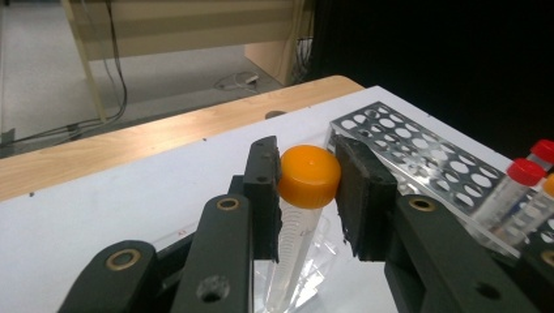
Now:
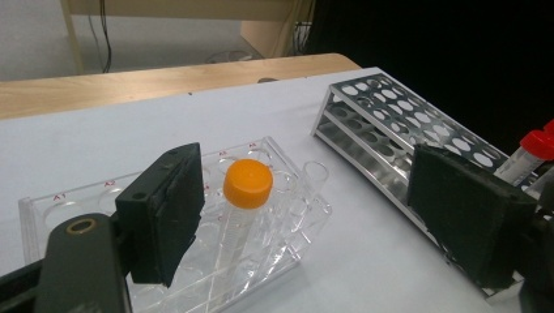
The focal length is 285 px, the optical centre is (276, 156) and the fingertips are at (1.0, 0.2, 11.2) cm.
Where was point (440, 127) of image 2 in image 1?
[438, 151]
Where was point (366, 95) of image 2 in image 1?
[365, 128]
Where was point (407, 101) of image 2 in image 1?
[404, 127]
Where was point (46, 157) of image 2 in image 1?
[88, 217]
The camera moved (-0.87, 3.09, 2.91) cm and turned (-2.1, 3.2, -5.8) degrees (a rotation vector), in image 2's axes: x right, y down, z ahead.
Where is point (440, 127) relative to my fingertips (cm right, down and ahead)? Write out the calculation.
Match in image 1: (438, 151)
Lens distortion: small
Without the rotation = (438, 151) rotated by (2.1, -3.2, 5.8) degrees = (418, 156)
Parallax in y = 156 - 127 = 29 px
Pixels from centre = 156 - 156 = 0 px
Depth = (focal length · move down - pixels from centre · move ahead) / parallax = (285 · 3.09 - 0 · 2.91) / 29 = (880.65 - 0) / 29 = 880.65 / 29 = 30.4 cm
Right of the camera ≈ 17.7 cm
Down from the camera ≈ -3.2 cm
From the fingertips = (right, down, depth) - fingertips = (17.7, -3.2, 30.4) - (1.0, 0.2, 11.2) = (16.7, -3.4, 19.2) cm
Would closing now pinch that exact spot? no
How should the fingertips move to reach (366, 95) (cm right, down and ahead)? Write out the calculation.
Match in image 1: (365, 128)
Lens distortion: small
Without the rotation = (365, 128) rotated by (2.1, -3.2, 5.8) degrees = (351, 126)
Parallax in y = 126 - 95 = 31 px
Pixels from centre = 126 - 156 = -30 px
Depth = (focal length · move down - pixels from centre · move ahead) / parallax = (285 · 3.09 - (-30) · 2.91) / 31 = (880.65 - (-87.3)) / 31 = 967.95 / 31 = 31.2 cm
Right of the camera = (x - centre x) · depth / focal length = (366 - 276) · 31.2 / 285 = 9.9 cm
Down from the camera = (y - centre y) · depth / focal length = (95 - 156) · 31.2 / 285 = -6.7 cm
From the fingertips = (right, down, depth) - fingertips = (9.9, -6.7, 31.2) - (1.0, 0.2, 11.2) = (8.9, -6.9, 20.0) cm
Would closing now pinch that exact spot? no
